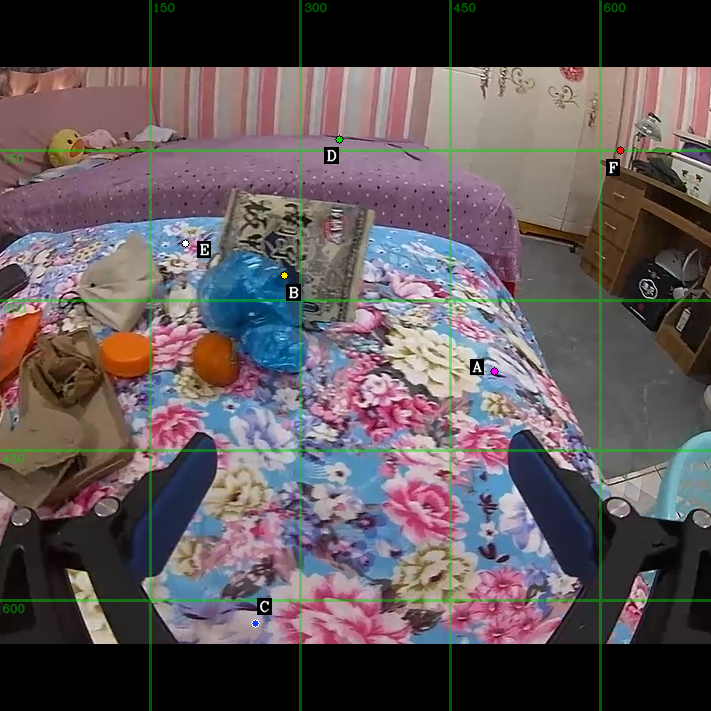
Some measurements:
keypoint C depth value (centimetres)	10.8
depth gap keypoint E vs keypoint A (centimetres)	12.9
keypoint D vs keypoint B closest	keypoint B
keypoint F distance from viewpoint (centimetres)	183.9
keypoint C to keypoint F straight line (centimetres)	322.0
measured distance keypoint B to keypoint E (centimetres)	22.1
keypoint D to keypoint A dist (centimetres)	227.6
